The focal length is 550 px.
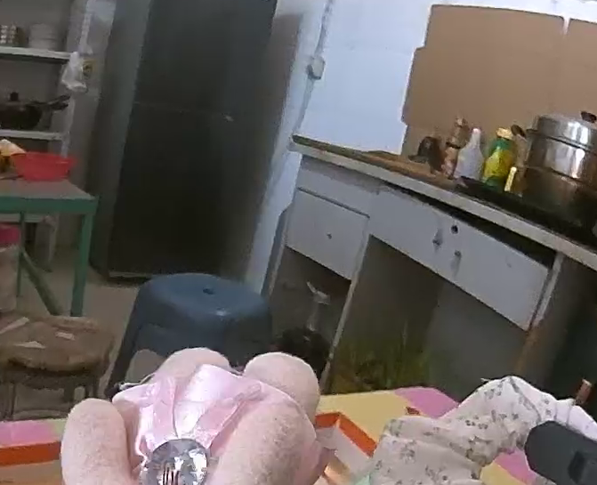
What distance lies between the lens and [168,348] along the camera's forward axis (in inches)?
45.27

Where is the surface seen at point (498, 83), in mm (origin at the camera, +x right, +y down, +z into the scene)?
(665, -544, 1674)

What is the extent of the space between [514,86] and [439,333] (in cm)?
82.5

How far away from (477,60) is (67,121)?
5.154 feet

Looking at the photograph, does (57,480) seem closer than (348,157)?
Yes

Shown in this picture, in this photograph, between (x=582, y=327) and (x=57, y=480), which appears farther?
(x=582, y=327)

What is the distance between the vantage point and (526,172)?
3.845 ft

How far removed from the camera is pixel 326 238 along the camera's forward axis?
150.0 cm

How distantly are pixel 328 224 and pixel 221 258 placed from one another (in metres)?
1.20

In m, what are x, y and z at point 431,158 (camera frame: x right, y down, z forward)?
(0.452, -0.293, 1.809)

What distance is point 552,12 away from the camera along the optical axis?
1.54 metres

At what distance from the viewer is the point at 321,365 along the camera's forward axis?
5.093ft

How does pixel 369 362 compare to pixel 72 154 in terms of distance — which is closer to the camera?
pixel 369 362

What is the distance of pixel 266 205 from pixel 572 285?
1.71 metres

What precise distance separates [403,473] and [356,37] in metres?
2.26

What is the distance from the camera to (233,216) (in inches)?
101.11

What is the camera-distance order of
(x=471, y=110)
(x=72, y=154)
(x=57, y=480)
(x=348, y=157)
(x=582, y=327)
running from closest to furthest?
(x=57, y=480) < (x=582, y=327) < (x=348, y=157) < (x=471, y=110) < (x=72, y=154)

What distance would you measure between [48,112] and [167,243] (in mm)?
785

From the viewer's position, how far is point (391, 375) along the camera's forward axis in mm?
1376

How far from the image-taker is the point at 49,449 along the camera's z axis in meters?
0.30

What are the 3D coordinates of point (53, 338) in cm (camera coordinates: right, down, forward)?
(-47.5, 17.7, 98.3)

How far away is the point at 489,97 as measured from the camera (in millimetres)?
1702

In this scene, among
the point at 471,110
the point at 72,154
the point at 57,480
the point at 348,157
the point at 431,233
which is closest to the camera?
the point at 57,480
